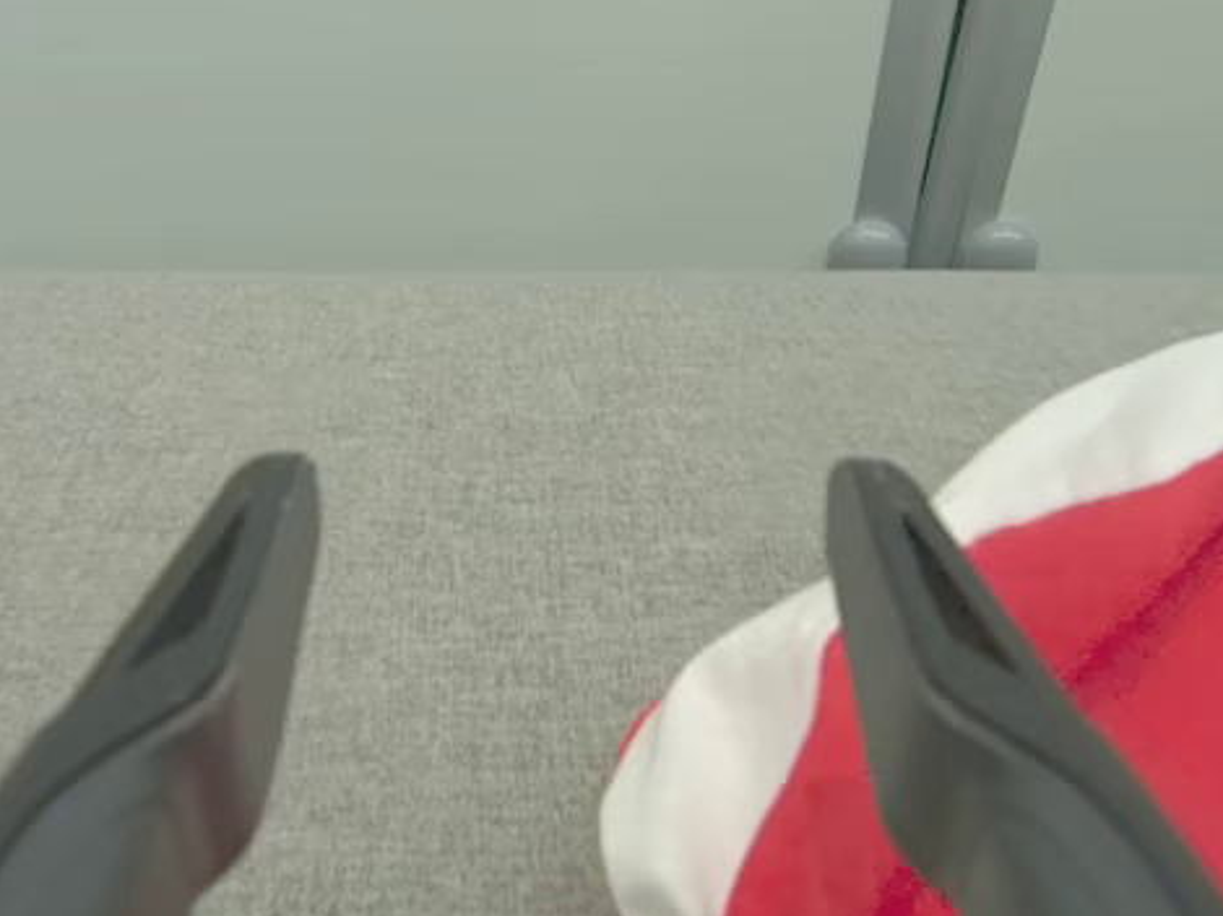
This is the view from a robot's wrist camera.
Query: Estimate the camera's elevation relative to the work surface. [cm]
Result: The camera is 15.5cm above the work surface.
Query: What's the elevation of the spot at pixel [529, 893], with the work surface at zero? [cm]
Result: Relative to the work surface, the height of the spot at pixel [529, 893] is 0.0cm.
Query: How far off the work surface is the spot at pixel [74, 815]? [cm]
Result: Measured up from the work surface, the spot at pixel [74, 815] is at 9.6cm.
